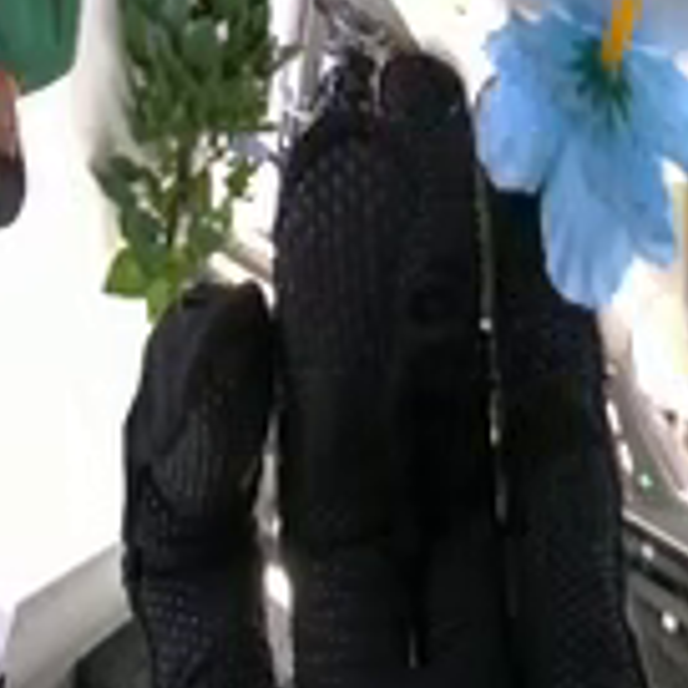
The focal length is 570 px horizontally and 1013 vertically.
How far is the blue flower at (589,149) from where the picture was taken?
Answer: That's 10.7 cm.
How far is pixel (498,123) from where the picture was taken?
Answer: That's 11.6 cm.
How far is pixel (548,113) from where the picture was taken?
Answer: That's 11.0 cm.
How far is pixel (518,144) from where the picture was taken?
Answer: That's 11.4 cm.
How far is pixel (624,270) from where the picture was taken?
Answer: That's 10.5 cm.
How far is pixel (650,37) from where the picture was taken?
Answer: That's 11.2 cm.
